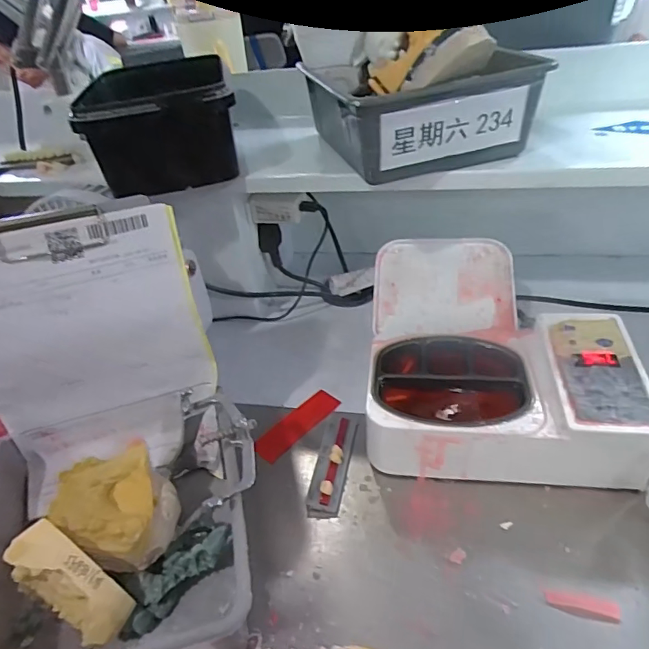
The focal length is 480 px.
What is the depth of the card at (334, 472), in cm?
35.7
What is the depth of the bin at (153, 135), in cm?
41.9
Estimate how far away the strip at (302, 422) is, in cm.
39.2
